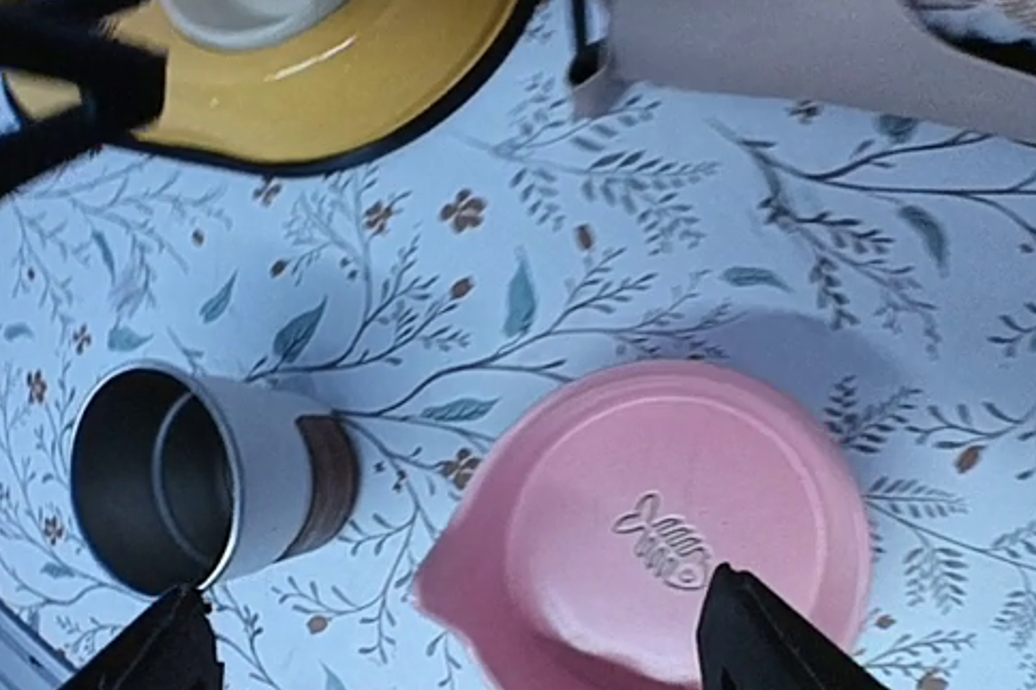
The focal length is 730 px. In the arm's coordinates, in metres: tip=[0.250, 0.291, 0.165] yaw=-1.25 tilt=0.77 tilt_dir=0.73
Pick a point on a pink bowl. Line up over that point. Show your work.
Pink bowl: at (649, 476)
Spot straight below the gripper: (619, 508)
Error right in the image ≈ 0.011 m
Error up in the image ≈ 0.010 m
Image right, in the arm's axes = (cos(yaw), sin(yaw)) = (cos(-1.25), sin(-1.25)) = (0.315, -0.949)
Image up, in the arm's axes = (-sin(yaw), cos(yaw)) = (0.949, 0.315)
Move = error right * image right + error up * image up = 0.011 * (0.315, -0.949) + 0.010 * (0.949, 0.315) = (0.013, -0.007) m
Goal = tip + move = (0.250, 0.291) + (0.013, -0.007) = (0.263, 0.284) m
Distance to move = sqrt(0.013^2 + (-0.007)^2) = 0.015 m
Already lined up (within 0.02 m)? 0.015 < 0.02, so yes
